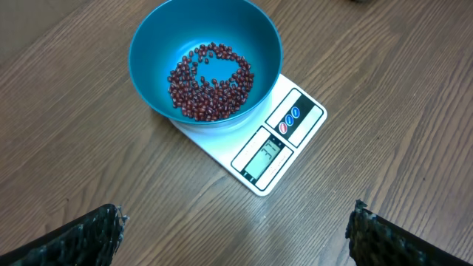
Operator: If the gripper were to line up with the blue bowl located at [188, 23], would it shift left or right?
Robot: Looks like left.
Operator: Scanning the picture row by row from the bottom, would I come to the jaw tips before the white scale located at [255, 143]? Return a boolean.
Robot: True.
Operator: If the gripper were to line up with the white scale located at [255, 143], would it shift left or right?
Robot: Looks like right.
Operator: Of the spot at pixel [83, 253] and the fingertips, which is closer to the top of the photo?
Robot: The fingertips are nearer the top of the photo than the spot at pixel [83, 253].
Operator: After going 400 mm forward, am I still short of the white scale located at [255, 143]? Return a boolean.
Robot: False
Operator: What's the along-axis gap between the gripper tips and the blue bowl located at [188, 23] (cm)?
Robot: Approx. 26.8 cm.
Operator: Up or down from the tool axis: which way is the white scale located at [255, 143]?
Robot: Go down.
